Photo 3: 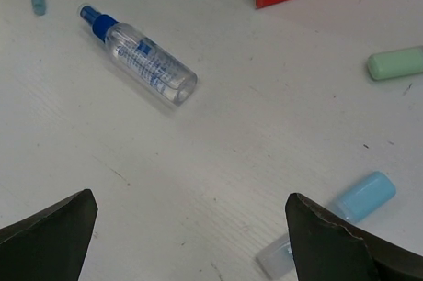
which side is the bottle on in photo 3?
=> left
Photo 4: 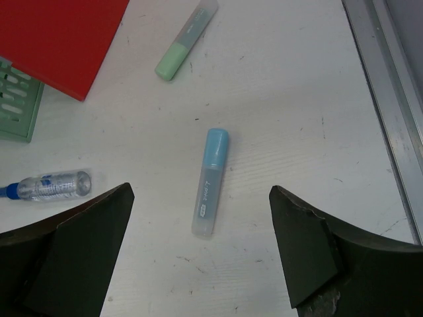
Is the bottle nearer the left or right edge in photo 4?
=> left
